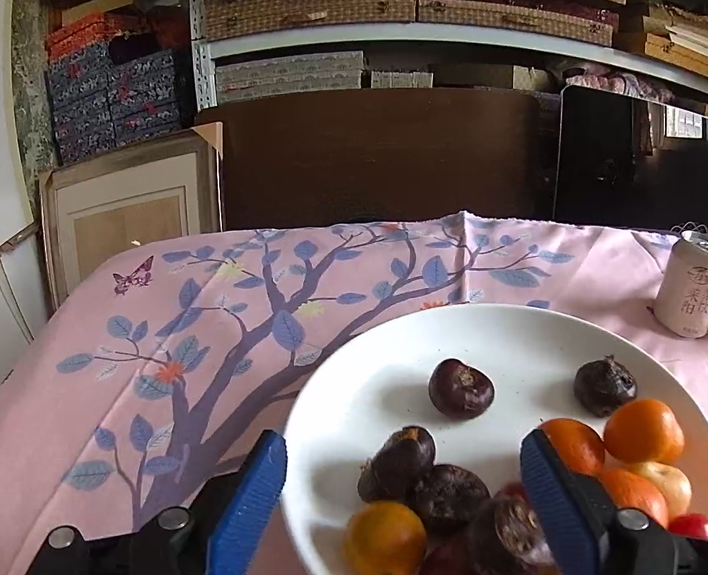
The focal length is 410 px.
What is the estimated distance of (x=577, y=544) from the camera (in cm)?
6.2

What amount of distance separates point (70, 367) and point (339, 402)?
265 millimetres

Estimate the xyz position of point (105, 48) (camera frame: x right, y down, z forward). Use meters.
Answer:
(-0.801, -0.771, 0.973)

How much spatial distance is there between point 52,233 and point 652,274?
1.462 meters

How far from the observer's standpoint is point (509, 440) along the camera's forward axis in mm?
226

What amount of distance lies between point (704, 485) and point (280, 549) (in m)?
0.240

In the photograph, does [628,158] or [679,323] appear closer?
[679,323]

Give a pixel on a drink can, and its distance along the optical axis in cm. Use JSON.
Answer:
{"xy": [694, 293], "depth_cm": 27.5}

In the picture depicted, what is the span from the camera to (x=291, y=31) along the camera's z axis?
89.9 centimetres

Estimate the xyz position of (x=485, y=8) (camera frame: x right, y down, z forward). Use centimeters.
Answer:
(29.9, -71.7, 83.3)

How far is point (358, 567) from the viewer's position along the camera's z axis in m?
0.144

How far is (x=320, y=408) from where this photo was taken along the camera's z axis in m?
0.231

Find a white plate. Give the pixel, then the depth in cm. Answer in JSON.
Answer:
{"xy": [543, 328], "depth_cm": 28.6}

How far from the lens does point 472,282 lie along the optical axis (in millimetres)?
387

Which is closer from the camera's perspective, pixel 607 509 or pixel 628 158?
pixel 607 509

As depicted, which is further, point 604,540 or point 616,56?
point 616,56

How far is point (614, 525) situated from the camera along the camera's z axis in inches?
2.35

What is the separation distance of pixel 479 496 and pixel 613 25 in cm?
129.5

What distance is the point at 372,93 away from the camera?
96.2cm
